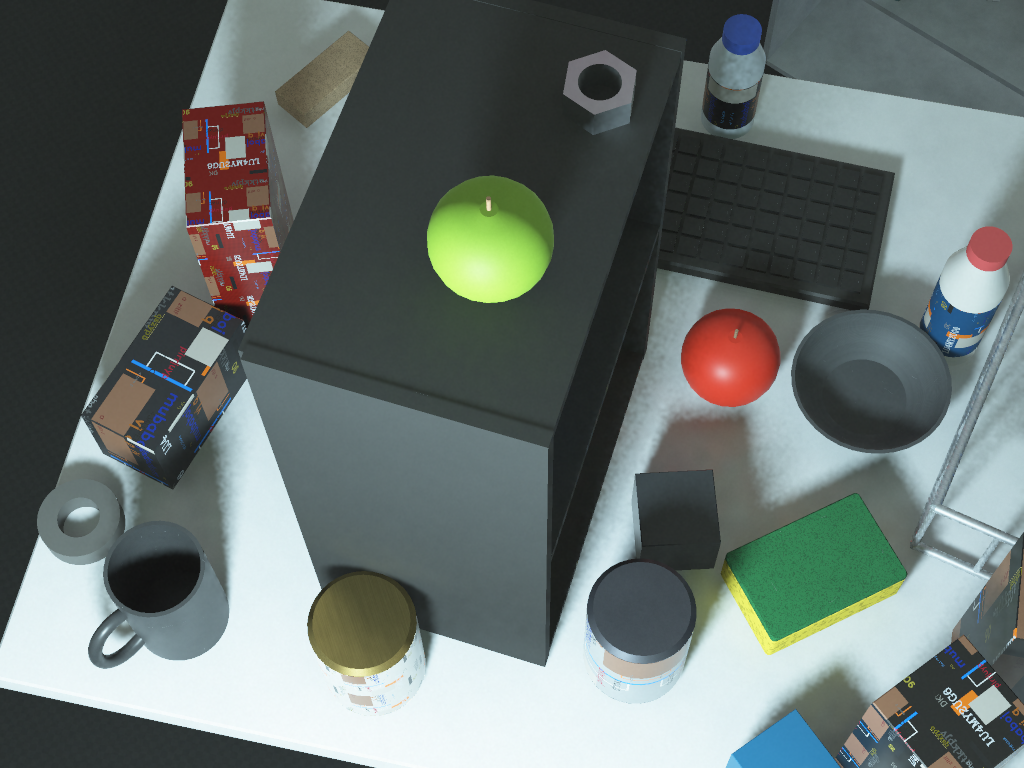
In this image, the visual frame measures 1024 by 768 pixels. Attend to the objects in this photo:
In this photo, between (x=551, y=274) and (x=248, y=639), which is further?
(x=248, y=639)

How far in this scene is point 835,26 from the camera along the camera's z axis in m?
2.549

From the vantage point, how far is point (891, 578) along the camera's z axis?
123.4 centimetres

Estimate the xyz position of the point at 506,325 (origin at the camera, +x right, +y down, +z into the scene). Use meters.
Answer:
(-0.003, -0.031, 0.918)

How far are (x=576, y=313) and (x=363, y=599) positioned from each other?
33.0 cm

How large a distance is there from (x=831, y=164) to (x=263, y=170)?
0.482m

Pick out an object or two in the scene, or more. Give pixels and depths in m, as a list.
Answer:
- nut (603, 75): 0.975 m
- bowl (871, 381): 1.341 m

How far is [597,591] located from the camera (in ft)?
3.804

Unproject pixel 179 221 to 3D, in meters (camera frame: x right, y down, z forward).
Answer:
(-0.275, -0.134, 1.417)

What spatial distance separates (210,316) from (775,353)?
428 millimetres

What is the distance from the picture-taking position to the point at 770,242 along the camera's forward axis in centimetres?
138.2

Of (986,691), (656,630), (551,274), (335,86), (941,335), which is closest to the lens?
(551,274)

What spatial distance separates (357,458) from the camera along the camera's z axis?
0.988 m

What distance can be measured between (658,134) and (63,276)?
4.929 ft

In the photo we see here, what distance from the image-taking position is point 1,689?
2141mm

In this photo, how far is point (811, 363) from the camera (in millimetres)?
1335

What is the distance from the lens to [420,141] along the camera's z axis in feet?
3.181

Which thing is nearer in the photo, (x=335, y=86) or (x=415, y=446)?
(x=415, y=446)
